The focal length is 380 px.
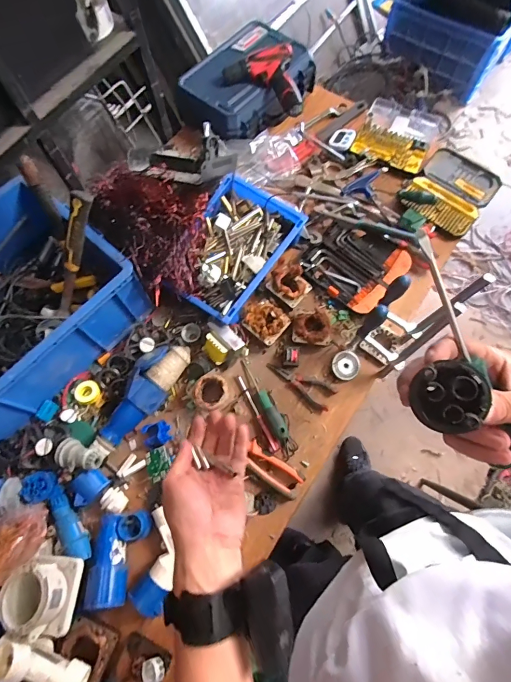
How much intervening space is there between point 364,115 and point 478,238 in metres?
1.120

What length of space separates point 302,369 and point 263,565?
537 mm

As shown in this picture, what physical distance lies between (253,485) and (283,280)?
439 millimetres

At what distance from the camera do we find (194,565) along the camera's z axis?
31.1 cm

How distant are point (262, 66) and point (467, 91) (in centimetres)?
178.7

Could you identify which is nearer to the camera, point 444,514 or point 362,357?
point 444,514

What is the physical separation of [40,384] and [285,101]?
88.2 cm

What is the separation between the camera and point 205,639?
291 mm

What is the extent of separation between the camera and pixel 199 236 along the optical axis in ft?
2.713

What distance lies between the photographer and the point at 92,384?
79.3cm

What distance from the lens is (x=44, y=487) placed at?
68.8 centimetres

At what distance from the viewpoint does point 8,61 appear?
2.492 ft

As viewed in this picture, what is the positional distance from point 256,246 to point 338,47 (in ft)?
6.710

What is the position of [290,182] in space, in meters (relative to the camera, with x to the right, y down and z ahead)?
(0.091, -0.414, 0.985)

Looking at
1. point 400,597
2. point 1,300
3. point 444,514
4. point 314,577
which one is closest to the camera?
point 400,597

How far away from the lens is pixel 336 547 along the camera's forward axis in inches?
49.97

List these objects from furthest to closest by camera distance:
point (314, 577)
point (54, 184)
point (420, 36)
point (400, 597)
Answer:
point (420, 36)
point (54, 184)
point (314, 577)
point (400, 597)

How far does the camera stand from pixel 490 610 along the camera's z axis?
35.3 cm

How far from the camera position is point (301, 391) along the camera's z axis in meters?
0.807

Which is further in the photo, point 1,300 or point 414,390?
point 1,300

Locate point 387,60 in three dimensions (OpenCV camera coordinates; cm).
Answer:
(76.0, -161.7, 217.8)

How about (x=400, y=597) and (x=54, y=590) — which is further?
(x=54, y=590)

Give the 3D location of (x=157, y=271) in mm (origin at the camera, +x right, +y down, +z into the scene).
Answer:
(-200, -142, 769)
